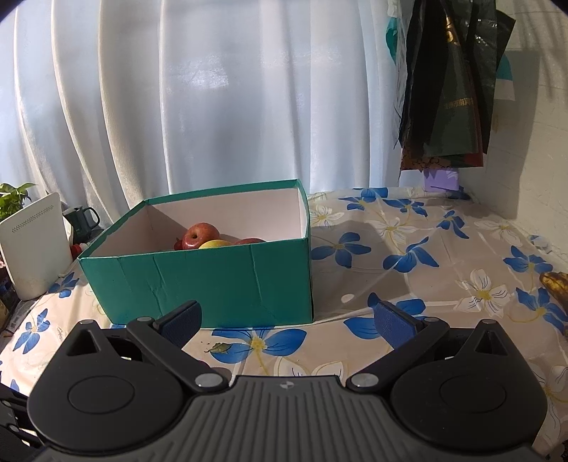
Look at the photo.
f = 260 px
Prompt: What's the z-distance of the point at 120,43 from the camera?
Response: 38.6 centimeters.

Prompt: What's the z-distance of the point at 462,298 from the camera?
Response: 28.3 centimeters.

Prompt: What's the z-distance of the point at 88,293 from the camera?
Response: 36.7 centimeters.

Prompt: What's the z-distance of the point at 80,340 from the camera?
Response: 6.3 centimeters.

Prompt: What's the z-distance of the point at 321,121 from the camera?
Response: 56.4 centimeters.

